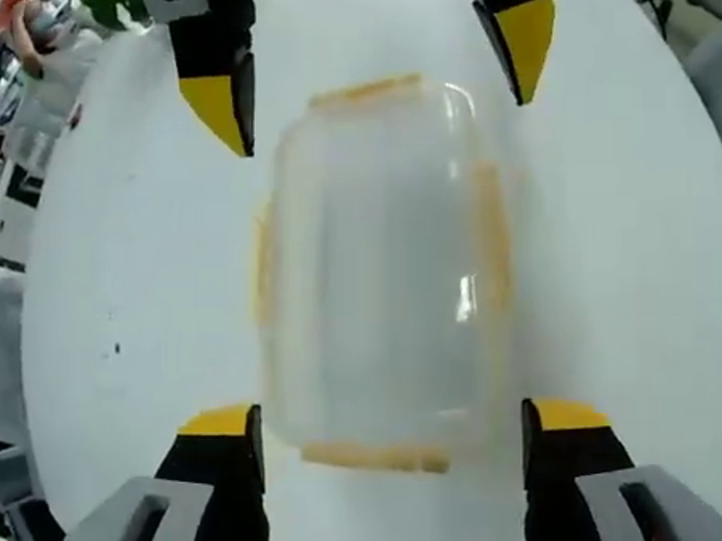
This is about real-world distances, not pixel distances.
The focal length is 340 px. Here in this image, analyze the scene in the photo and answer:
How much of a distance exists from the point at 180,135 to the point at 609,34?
447mm

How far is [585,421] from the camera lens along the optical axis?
76 millimetres

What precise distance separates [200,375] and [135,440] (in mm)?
153

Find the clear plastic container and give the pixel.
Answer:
(377,279)

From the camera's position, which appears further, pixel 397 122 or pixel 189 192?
pixel 189 192

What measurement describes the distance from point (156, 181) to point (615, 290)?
0.43 m

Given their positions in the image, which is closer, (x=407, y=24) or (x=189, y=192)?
(x=407, y=24)

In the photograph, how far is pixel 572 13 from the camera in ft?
0.64

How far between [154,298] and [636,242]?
393 millimetres

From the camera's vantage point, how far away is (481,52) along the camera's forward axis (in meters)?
0.22

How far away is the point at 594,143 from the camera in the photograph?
0.578 feet

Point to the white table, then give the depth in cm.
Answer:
(641, 247), 15.6 cm

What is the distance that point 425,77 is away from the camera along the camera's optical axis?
0.755ft

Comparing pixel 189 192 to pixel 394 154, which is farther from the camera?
pixel 189 192

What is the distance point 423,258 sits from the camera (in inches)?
8.07

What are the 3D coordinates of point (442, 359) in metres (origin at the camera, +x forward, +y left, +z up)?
(0.190, -0.047, -0.052)

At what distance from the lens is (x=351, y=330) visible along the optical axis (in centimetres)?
21.3

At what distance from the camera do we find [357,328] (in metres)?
0.21

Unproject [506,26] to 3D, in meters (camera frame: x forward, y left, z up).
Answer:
(0.080, -0.045, 0.077)
